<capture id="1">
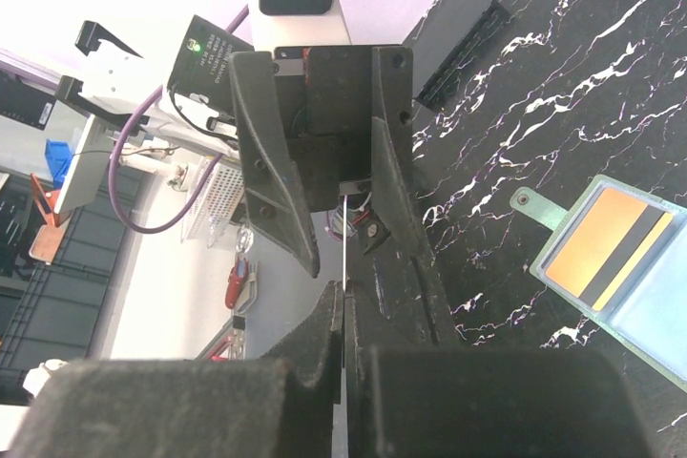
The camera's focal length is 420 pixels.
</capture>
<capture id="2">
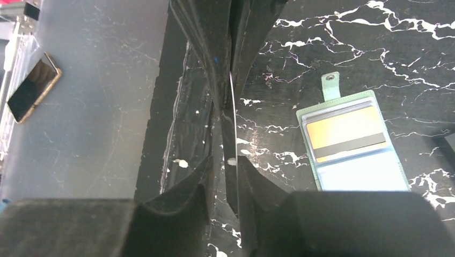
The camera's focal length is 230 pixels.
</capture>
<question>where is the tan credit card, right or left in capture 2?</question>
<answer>right</answer>
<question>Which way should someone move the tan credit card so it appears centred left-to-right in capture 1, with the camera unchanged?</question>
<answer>left</answer>
